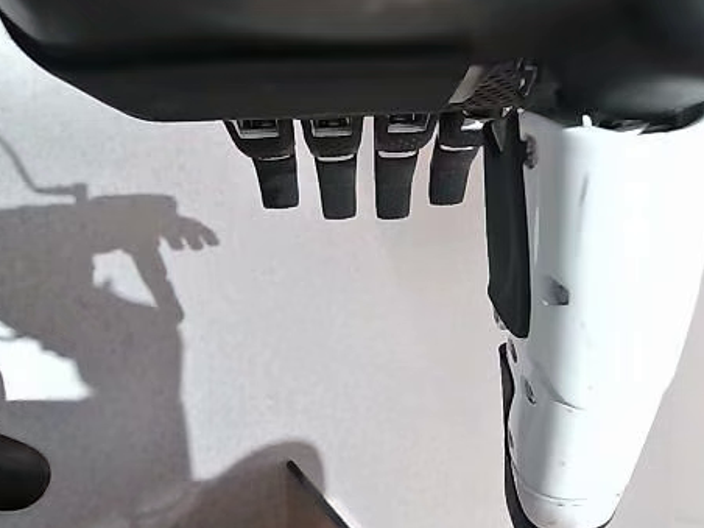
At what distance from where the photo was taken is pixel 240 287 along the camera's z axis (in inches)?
27.20

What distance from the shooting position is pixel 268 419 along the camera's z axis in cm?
69.4

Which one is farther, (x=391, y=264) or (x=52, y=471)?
(x=391, y=264)

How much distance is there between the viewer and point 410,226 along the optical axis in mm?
861

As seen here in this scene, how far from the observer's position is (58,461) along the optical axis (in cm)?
56.1

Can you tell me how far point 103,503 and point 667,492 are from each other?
122.4 centimetres

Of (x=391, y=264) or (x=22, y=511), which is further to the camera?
(x=391, y=264)

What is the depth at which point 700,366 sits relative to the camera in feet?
4.417

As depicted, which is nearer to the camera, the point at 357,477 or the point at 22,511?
the point at 22,511

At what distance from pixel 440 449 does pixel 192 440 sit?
0.408 metres

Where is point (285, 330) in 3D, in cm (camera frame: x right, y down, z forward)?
(-9.3, 9.4, 72.1)

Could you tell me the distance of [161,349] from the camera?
2.060 feet

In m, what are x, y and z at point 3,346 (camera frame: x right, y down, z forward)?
(-0.365, 0.086, 0.544)

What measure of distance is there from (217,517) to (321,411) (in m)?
0.185

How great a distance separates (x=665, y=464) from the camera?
1205 millimetres

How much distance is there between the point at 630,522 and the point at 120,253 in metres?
1.163

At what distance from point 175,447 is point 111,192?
0.317 meters

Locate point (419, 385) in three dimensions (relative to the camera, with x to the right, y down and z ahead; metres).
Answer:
(0.111, 0.198, 0.834)

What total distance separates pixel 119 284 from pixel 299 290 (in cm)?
23.8

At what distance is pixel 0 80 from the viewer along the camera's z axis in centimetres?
56.2

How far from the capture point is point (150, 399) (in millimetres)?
617
